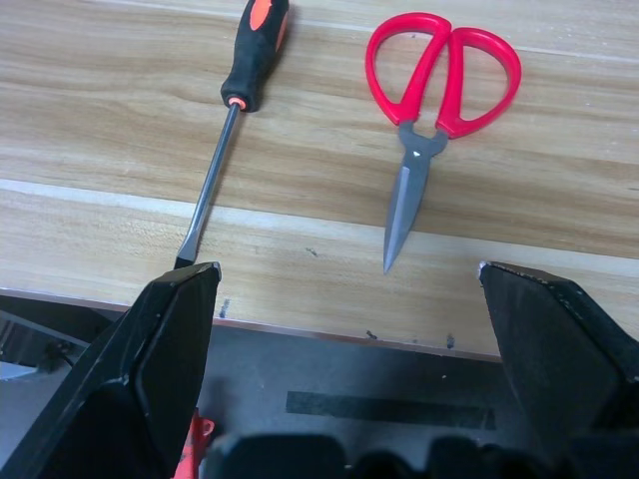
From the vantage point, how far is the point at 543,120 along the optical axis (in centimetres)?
22.0

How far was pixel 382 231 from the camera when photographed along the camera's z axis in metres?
0.196

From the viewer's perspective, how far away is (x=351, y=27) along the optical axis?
24.3 cm

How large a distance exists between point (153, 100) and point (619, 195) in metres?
0.258

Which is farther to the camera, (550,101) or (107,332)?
(550,101)

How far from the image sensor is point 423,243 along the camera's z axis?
0.194 metres

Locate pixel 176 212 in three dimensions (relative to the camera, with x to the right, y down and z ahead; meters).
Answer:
(-0.072, -0.015, 0.199)

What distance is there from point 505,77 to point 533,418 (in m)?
0.213

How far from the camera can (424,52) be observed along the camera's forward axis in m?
0.226

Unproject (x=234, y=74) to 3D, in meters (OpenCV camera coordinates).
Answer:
(-0.045, -0.088, 0.207)

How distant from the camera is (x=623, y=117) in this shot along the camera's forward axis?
0.728ft

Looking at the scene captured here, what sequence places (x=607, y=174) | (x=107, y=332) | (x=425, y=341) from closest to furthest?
(x=107, y=332) < (x=425, y=341) < (x=607, y=174)

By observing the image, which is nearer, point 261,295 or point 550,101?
point 261,295

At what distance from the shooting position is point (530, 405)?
0.080 meters

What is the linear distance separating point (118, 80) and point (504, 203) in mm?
226

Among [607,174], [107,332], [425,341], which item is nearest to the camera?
[107,332]

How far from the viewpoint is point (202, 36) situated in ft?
0.783

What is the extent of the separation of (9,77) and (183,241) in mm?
152

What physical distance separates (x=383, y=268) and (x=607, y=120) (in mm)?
159

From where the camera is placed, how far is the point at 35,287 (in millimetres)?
184

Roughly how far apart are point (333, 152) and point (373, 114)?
34 millimetres

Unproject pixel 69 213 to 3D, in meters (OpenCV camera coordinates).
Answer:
(-0.126, -0.014, 0.197)

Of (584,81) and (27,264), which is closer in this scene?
(27,264)
